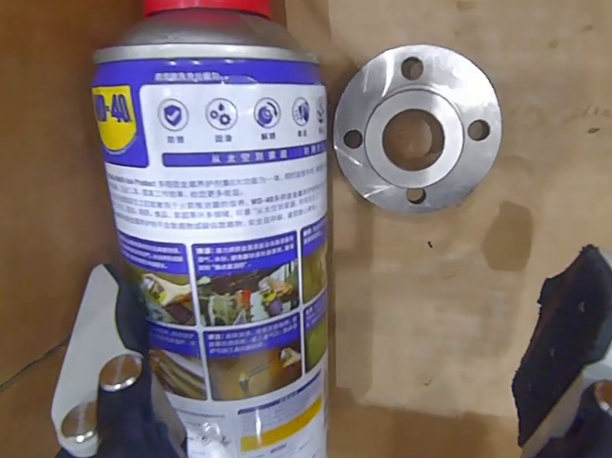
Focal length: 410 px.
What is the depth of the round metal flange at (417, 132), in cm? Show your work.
Physical size ~ 5.6 cm
Endpoints: (417, 44), (417, 212)
Size in pixels = 212 - 44 = 168 px
Depth = focal length * physical size / size in pixels = 410 * 5.6 / 168 = 13.7 cm
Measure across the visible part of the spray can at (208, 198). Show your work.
Physical size ~ 5.8 cm
Endpoints: (111, 198), (326, 198)
Size in pixels = 326 - 111 = 215 px
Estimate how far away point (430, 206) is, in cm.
14.6
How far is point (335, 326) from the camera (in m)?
0.176
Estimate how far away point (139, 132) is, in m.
0.096
